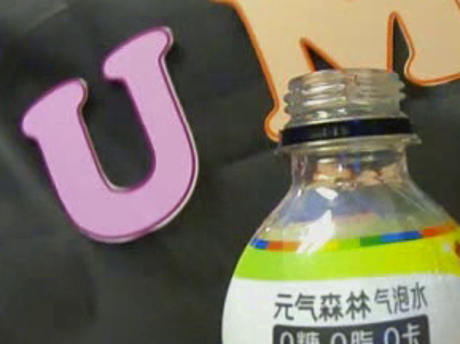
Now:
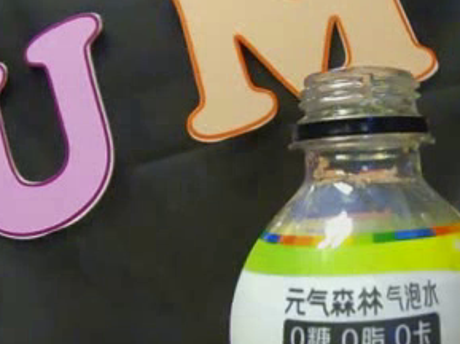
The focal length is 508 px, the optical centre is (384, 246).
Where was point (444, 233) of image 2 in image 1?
[432, 234]
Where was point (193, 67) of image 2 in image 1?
[264, 72]
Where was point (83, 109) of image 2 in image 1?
[164, 117]
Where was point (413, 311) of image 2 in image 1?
moved
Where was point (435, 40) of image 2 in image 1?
out of view
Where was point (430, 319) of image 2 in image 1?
moved
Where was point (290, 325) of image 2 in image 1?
moved
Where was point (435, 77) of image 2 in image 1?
out of view
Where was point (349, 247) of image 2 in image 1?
moved
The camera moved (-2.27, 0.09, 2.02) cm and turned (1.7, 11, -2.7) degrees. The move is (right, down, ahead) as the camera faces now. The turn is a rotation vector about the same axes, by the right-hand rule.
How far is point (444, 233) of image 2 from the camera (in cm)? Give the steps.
In image 1: (432, 234)
Lens distortion: small
With the camera's turn undone = (432, 234) rotated by (-1.7, -11, 2.7) degrees = (334, 249)
Disparity in x = 334 - 444 = -110 px
Pixels from centre = 334 - 384 = -50 px
Depth = (focal length × move right - pixels from centre × move ahead) / disparity = (508 × (-2.27) - (-50) × 2.02) / (-110) = (-1153.16 - (-101)) / (-110) = -1052.16 / (-110) = 9.6 cm
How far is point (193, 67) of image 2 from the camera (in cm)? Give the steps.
In image 1: (264, 72)
Lens distortion: too large to triangulate
Estimated depth ≈ 56.5 cm
